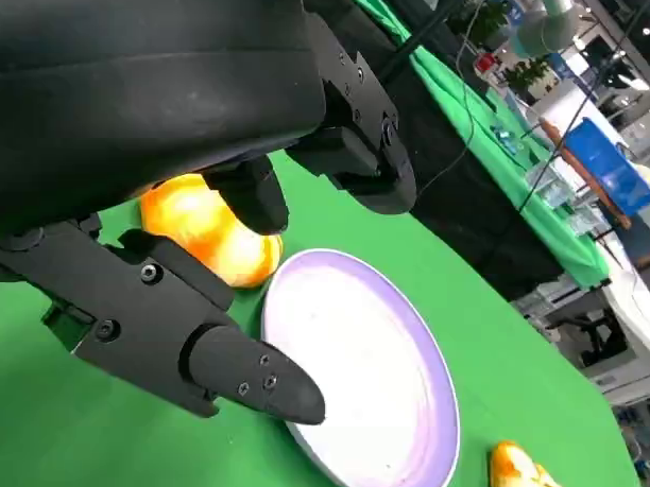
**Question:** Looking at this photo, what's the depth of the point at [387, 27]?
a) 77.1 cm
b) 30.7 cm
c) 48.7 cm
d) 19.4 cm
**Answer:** a) 77.1 cm

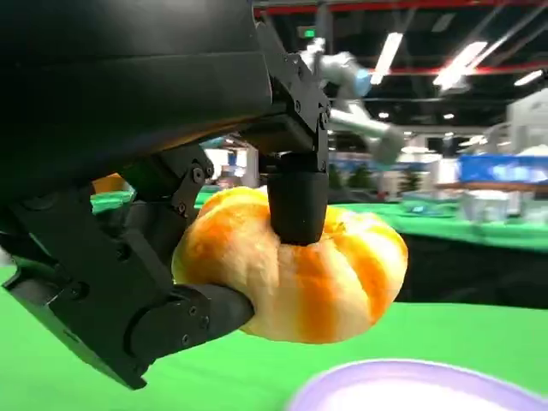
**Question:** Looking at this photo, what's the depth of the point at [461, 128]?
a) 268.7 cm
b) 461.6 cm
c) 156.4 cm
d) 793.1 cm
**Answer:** b) 461.6 cm

